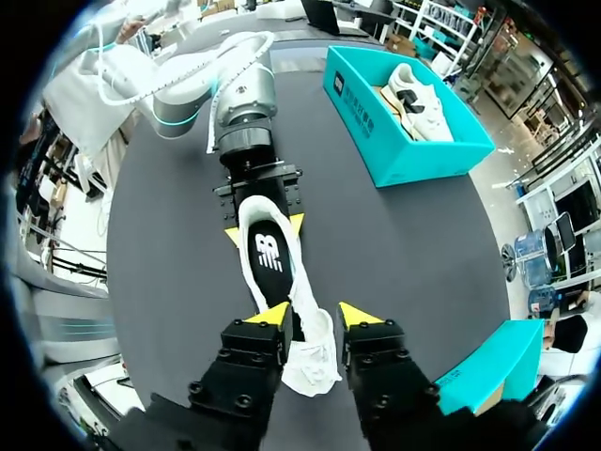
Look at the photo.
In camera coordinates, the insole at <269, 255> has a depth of 10.9 inches.
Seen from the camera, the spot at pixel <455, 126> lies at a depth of 14.4 inches.
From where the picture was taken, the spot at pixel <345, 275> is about 12.4 inches away.
